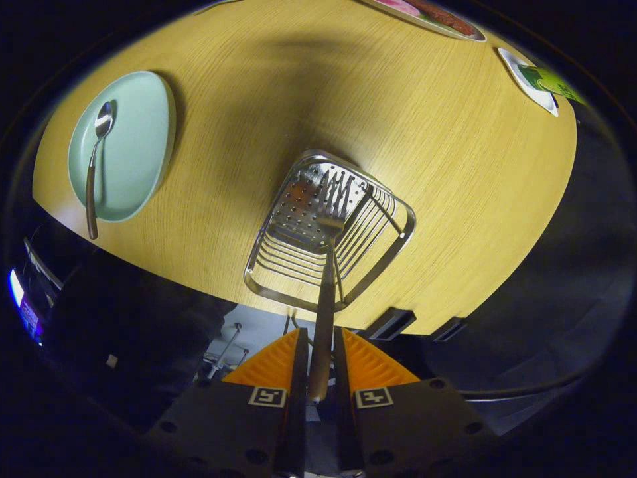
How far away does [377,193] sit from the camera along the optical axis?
0.20 m

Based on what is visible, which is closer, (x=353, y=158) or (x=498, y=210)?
(x=353, y=158)

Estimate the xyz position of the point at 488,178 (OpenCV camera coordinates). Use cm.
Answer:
(19.4, -8.4, 18.6)

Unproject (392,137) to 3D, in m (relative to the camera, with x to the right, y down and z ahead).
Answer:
(0.066, -0.108, 0.171)

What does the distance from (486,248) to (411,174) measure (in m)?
0.17

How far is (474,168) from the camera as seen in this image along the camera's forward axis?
0.594 ft

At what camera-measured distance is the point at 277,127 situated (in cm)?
16.8

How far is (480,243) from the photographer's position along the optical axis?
0.768 feet

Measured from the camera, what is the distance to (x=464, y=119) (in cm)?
15.1

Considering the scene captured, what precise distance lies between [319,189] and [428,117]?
0.14 metres

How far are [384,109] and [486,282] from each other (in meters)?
0.33

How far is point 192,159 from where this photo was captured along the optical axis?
17.5 cm

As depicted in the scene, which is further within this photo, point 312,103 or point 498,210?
point 498,210

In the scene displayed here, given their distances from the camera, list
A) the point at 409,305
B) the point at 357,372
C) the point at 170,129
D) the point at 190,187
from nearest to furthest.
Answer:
the point at 357,372
the point at 170,129
the point at 190,187
the point at 409,305

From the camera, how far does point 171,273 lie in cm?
24.3

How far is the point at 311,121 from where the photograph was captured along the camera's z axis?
0.544ft

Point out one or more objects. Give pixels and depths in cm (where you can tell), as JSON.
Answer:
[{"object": "spoon", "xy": [93, 169]}, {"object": "fork", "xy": [327, 265]}, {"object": "round wooden table", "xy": [426, 133], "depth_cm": 16.6}, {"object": "wire cutlery holder", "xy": [390, 252]}, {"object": "pale green plate", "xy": [138, 143]}]

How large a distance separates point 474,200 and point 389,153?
0.12m
